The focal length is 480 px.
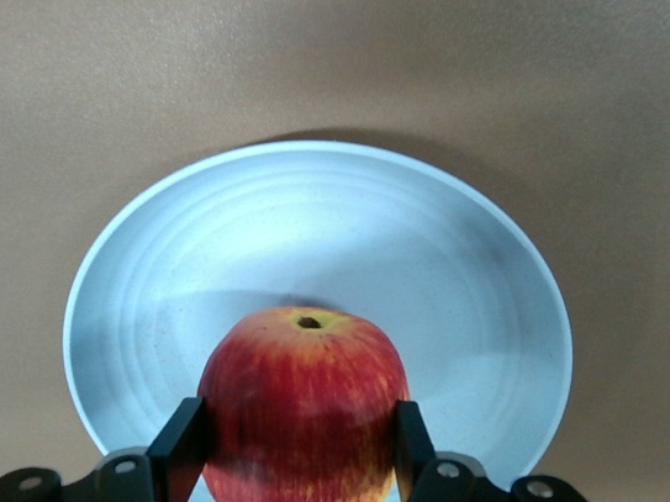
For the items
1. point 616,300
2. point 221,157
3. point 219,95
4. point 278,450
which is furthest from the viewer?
point 616,300

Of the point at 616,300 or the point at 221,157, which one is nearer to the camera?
the point at 221,157

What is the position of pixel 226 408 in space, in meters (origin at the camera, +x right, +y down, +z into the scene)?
(-0.031, 0.045, 0.134)

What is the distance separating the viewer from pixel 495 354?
0.196 metres

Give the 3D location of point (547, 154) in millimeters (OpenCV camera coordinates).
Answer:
(78, -35, 176)

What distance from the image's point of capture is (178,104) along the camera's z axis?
173 millimetres

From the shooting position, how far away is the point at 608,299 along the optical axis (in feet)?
0.651

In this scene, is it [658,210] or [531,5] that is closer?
[531,5]

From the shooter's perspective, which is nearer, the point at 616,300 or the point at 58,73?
the point at 58,73

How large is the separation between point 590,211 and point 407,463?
0.396 ft

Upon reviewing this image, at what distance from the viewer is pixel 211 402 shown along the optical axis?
5.50 inches

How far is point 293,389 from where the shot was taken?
13.1 cm

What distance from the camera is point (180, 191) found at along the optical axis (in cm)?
16.7

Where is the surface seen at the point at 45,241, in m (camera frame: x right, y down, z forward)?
(-0.120, -0.004, 0.196)

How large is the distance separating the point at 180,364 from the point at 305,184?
0.100 meters

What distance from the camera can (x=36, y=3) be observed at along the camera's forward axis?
162mm

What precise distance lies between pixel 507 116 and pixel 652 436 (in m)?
0.172

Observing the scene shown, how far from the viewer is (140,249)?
181 millimetres

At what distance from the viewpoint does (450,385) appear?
0.676 feet

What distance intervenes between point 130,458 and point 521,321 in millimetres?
144

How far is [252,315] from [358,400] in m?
0.051

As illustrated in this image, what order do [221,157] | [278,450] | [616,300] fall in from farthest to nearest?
[616,300]
[221,157]
[278,450]

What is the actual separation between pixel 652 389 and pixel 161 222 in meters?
0.224
